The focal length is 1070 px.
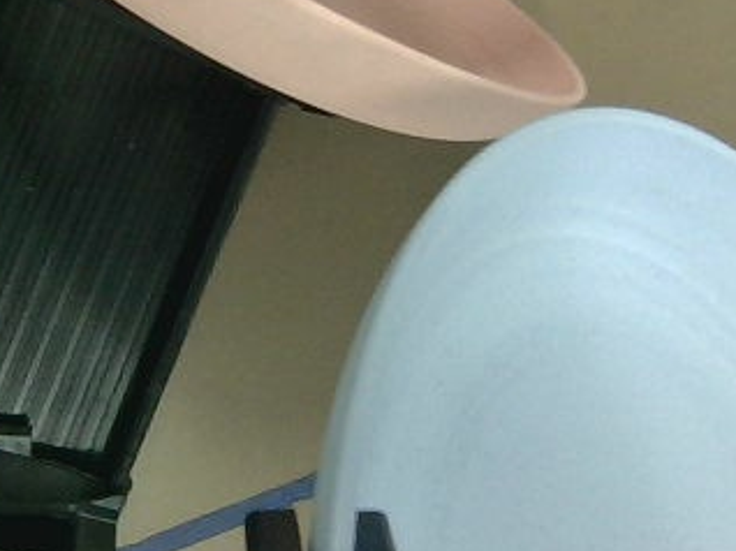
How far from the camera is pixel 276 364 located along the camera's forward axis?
16.50 inches

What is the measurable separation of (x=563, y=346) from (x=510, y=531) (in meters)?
0.039

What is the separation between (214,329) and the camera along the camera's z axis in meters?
0.404

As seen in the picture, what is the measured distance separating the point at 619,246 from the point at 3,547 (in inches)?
8.34

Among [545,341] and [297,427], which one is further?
[297,427]

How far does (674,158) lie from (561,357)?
0.053 meters

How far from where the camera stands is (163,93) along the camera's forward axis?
0.358m

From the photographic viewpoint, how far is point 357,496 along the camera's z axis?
0.545 ft

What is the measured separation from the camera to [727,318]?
0.801 feet

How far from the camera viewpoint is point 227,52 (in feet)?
0.689

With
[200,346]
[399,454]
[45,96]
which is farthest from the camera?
[200,346]

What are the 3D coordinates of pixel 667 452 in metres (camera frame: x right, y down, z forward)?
(0.060, 0.035, 0.229)

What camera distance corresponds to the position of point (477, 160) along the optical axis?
0.668 ft

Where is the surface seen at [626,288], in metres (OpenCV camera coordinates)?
(0.053, 0.002, 0.232)

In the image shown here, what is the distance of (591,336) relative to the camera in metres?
0.225

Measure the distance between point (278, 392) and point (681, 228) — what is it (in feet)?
0.707

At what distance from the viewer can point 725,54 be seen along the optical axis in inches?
19.38

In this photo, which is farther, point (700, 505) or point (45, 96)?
point (45, 96)

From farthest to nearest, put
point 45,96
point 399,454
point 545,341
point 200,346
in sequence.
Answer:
point 200,346 → point 45,96 → point 545,341 → point 399,454

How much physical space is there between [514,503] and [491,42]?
16.9cm

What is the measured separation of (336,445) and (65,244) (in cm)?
21.5

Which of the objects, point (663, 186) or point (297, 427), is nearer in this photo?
point (663, 186)

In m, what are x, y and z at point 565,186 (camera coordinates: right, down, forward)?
(0.040, -0.018, 0.225)
